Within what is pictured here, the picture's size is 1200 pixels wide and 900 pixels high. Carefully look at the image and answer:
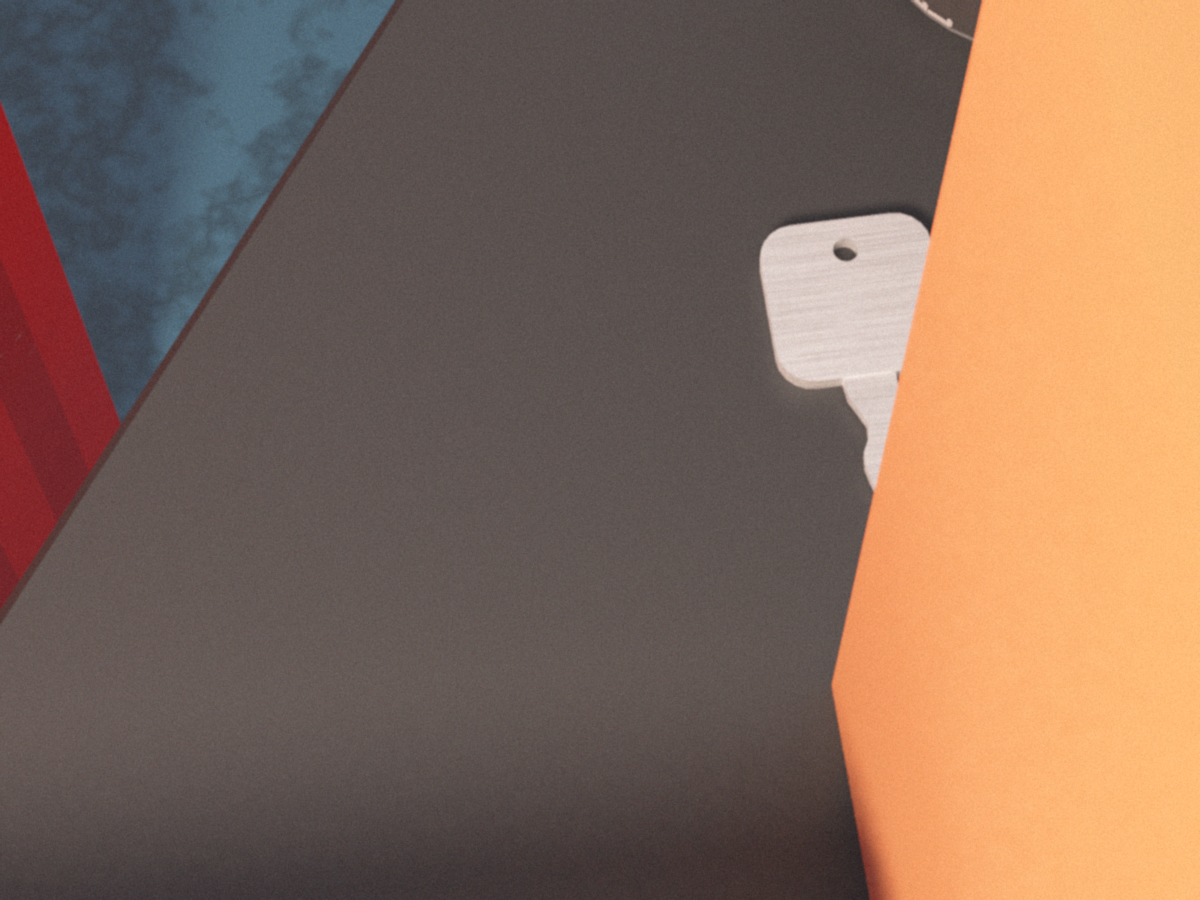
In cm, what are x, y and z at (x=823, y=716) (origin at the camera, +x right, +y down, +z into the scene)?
(3.2, 3.8, 43.1)

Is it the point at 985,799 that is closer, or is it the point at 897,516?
the point at 985,799

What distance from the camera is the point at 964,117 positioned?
27.5 centimetres

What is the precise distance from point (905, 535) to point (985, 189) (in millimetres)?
81

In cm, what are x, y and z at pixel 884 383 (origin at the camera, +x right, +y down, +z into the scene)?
(4.3, -1.0, 44.8)

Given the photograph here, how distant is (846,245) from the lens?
459mm

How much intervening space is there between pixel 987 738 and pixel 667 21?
19.8cm

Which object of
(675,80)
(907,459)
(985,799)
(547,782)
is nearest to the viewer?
(985,799)

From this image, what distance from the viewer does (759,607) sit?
437 millimetres

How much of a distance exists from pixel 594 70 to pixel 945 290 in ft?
0.604

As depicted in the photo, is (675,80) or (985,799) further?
(675,80)

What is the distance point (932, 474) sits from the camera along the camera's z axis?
0.319 meters

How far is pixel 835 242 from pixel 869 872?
0.325ft

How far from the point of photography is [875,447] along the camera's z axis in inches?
17.49

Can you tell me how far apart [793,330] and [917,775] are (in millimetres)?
109

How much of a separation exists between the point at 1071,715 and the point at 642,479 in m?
0.188

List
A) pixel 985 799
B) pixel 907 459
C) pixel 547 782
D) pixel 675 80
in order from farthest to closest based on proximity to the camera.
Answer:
pixel 675 80 → pixel 547 782 → pixel 907 459 → pixel 985 799

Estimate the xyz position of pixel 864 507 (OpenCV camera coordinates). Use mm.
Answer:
(39, 9, 443)

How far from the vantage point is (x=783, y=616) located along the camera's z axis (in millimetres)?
437

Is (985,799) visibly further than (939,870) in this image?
No

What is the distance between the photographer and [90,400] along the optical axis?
1.219m

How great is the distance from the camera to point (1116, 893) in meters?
0.252

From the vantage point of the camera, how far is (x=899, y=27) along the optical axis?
475 mm
